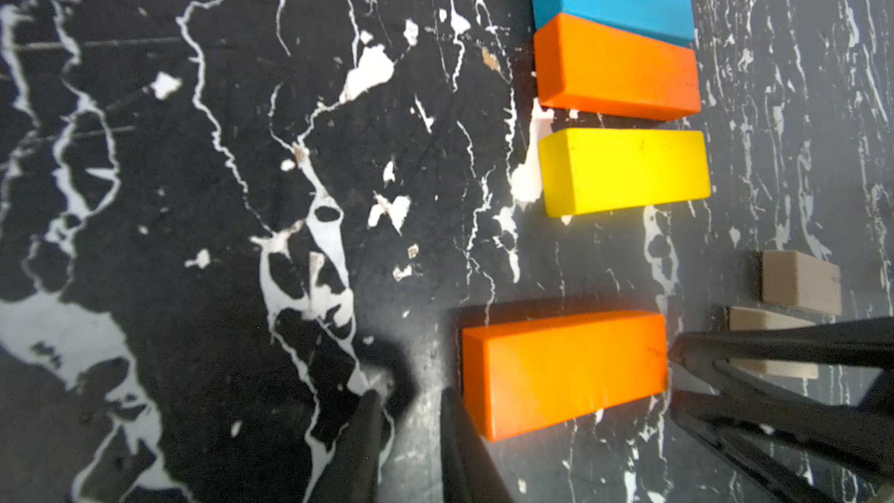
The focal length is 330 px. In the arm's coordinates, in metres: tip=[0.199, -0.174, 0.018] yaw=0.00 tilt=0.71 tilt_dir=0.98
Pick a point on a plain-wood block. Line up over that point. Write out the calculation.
Plain-wood block: pixel (801, 281)
Where the gripper would land: (401, 395)
Gap right in the picture ≈ 0.229 m
Gap up in the picture ≈ 0.025 m
Picture right, in the arm's axes = (cos(yaw), sin(yaw)) = (cos(0.00), sin(0.00)) = (1.000, 0.000)
Picture up, in the arm's axes = (-sin(yaw), cos(yaw)) = (0.000, 1.000)
Move = gap right · picture right + gap up · picture up = 0.229 · (1.000, 0.000) + 0.025 · (0.000, 1.000) = (0.229, 0.025) m
Target = tip + move = (0.199, -0.174) + (0.229, 0.025) = (0.428, -0.149) m
Length of the move = √(0.229² + 0.025²) = 0.230 m
Already lined up (within 0.02 m)? 0.230 ≥ 0.02, so no
